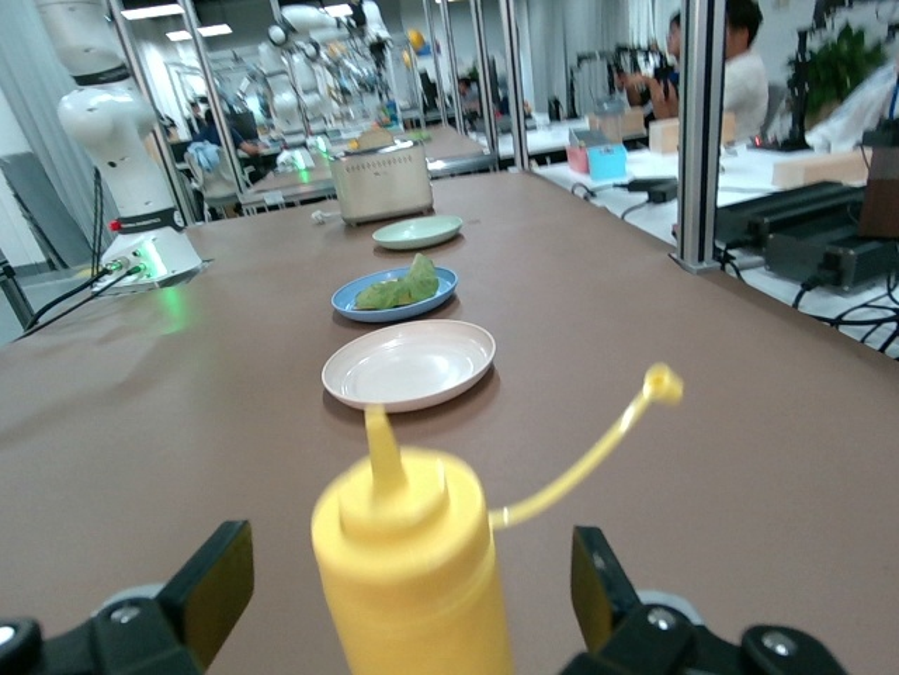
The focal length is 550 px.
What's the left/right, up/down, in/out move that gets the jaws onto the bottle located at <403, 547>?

Left by 0.4 cm, down by 0.4 cm and forward by 0.2 cm.

